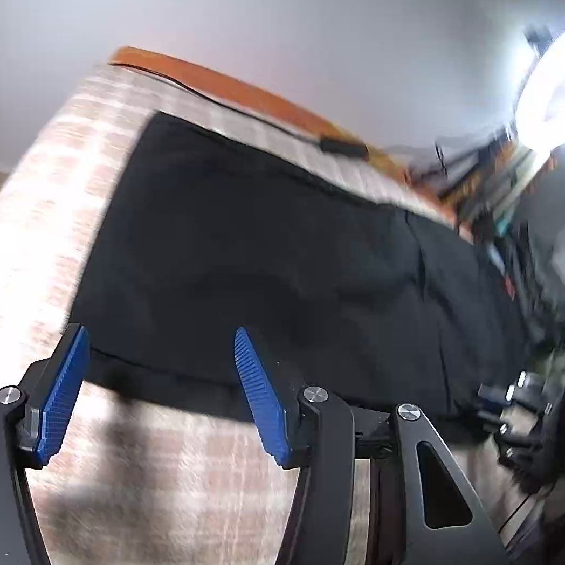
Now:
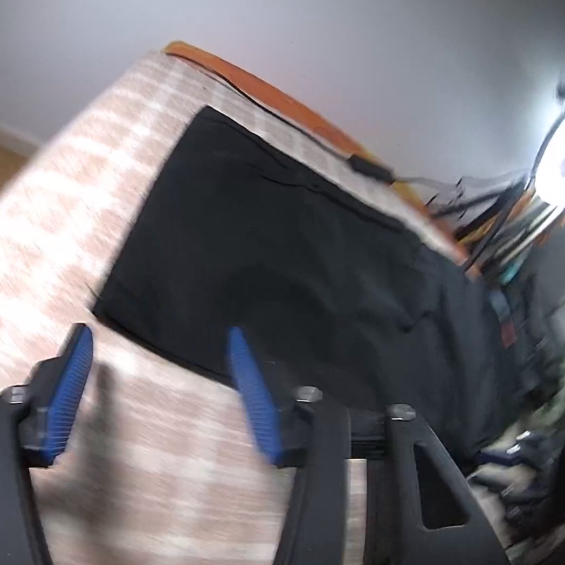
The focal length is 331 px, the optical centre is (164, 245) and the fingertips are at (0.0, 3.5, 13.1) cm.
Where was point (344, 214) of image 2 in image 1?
[317, 197]
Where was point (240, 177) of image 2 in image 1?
[201, 176]
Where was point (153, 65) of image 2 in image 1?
[99, 80]
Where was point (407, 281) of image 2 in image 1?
[393, 254]
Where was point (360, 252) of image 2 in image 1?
[338, 233]
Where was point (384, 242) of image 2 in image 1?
[363, 219]
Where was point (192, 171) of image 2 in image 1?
[151, 177]
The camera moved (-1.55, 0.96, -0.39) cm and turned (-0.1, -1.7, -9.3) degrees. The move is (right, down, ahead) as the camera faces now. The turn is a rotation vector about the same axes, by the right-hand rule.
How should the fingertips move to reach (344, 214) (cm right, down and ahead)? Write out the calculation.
Same point in image 1: (317, 197)
Lens distortion: too large to triangulate
Estimated depth ≈ 24.9 cm
Right of the camera ≈ 15.3 cm
Down from the camera ≈ -2.6 cm
From the fingertips = (right, down, depth) − fingertips = (15.3, -2.6, 24.9) − (0.0, 3.5, 13.1) = (15.3, -6.1, 11.8) cm
Would the fingertips close on that exact spot? no
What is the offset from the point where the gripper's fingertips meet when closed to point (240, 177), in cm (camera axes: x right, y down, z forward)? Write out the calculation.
Same point in image 1: (201, 176)
Lens distortion: too large to triangulate
Estimated depth ≈ 22.0 cm
Right of the camera ≈ 5.2 cm
Down from the camera ≈ -4.7 cm
From the fingertips = (right, down, depth) − fingertips = (5.2, -4.7, 22.0) − (0.0, 3.5, 13.1) = (5.2, -8.2, 8.9) cm
Would the fingertips close on that exact spot? no
